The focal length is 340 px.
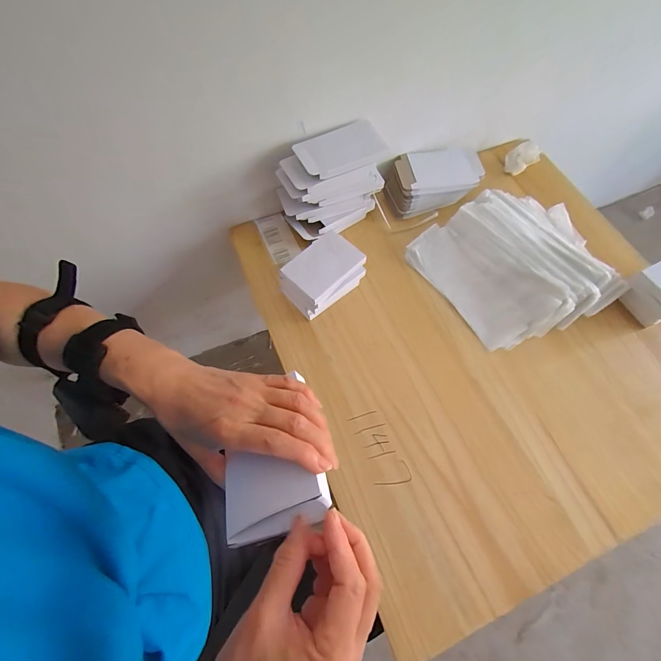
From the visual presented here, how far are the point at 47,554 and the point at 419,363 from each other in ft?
1.68

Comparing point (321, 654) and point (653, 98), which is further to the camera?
point (653, 98)

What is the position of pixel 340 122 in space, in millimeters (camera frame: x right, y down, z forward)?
(17, -361, 589)

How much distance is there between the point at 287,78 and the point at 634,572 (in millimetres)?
1284

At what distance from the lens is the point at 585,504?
50.5cm

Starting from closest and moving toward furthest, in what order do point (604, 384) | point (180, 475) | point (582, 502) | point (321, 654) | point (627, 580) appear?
point (321, 654) → point (180, 475) → point (582, 502) → point (604, 384) → point (627, 580)

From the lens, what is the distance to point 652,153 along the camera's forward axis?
1.08m

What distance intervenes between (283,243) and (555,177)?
1.947ft

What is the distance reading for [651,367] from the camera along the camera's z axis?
1.902ft

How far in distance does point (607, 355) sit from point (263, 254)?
64.8cm

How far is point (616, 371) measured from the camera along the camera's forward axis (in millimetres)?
581

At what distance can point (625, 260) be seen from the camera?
69.0 centimetres

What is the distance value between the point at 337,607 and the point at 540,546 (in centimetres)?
42.1

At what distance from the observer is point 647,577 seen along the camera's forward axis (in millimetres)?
825

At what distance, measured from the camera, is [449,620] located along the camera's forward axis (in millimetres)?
435

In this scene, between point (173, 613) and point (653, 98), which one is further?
point (653, 98)

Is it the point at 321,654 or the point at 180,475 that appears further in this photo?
the point at 180,475

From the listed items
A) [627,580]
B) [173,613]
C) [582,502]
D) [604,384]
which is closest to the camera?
[173,613]

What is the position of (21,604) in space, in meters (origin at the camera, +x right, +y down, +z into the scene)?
(-0.204, 0.181, 0.224)

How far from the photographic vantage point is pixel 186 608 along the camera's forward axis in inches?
13.62

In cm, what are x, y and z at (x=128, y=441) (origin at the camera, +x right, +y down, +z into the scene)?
(-26.4, 14.5, 44.3)

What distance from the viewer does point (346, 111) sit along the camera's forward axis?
0.58m

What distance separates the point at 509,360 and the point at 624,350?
203mm
